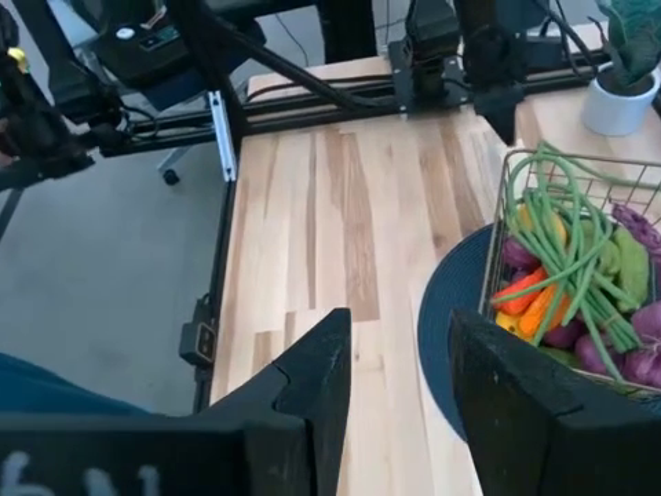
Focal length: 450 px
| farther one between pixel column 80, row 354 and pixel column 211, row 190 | pixel column 211, row 190 |
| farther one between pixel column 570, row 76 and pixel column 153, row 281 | pixel column 153, row 281 |
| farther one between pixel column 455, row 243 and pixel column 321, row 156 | pixel column 321, row 156 |
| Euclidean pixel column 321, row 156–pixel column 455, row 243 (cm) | 30 |
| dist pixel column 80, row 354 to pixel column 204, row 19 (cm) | 138 |
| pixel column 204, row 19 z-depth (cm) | 70 |
